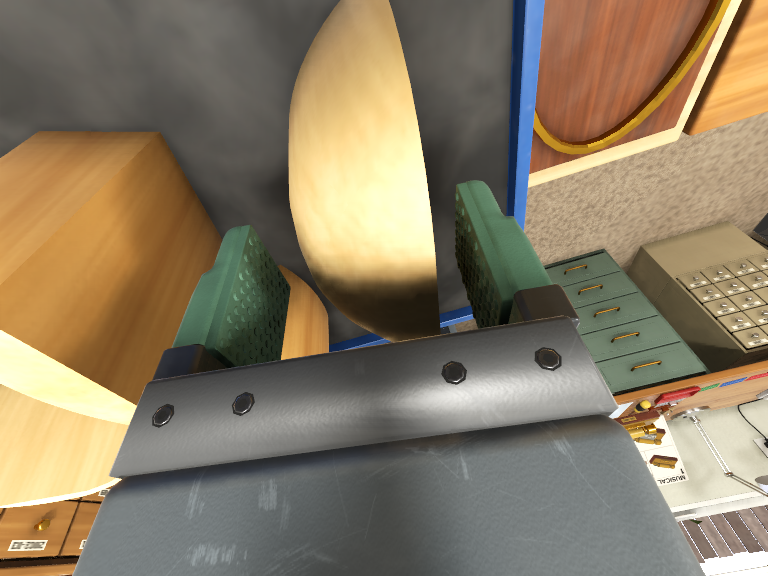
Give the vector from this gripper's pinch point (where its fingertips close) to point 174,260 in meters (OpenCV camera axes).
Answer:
(-0.094, 0.005, 0.028)

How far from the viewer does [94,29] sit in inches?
4.96

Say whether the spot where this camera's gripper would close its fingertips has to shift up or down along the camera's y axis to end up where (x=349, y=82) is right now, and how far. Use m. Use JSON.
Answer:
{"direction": "up", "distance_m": 0.039}

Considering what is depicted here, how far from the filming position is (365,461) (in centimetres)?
5.5

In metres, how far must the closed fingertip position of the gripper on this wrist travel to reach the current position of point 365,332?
0.20

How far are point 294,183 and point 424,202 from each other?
0.06 metres

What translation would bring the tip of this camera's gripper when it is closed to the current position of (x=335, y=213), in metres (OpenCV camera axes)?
(-0.005, -0.002, -0.040)

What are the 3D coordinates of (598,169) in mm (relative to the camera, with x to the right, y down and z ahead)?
(925, -511, 1387)

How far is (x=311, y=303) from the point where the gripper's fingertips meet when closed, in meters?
0.13

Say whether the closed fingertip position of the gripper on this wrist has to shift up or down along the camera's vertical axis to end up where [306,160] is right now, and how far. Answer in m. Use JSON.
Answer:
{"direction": "up", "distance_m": 0.022}

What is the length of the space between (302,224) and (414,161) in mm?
48

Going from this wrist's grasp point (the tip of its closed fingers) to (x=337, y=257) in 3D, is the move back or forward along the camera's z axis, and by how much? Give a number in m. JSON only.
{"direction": "back", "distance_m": 0.034}

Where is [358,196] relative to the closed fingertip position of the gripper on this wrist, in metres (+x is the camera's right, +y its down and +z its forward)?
(0.002, -0.005, -0.047)

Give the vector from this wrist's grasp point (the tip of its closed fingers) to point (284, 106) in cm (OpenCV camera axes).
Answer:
(-4.0, -7.0, 2.7)

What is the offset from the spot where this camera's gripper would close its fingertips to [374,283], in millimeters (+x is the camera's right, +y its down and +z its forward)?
(6, 17, -35)

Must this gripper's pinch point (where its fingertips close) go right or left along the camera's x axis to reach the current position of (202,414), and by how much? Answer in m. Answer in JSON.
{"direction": "left", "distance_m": 0.029}

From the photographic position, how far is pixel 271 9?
129 mm

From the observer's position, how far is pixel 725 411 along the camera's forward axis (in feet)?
5.52

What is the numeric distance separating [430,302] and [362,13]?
0.10m

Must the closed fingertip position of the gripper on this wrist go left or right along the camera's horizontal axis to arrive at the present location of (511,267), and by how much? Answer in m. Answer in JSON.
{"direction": "right", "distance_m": 0.042}
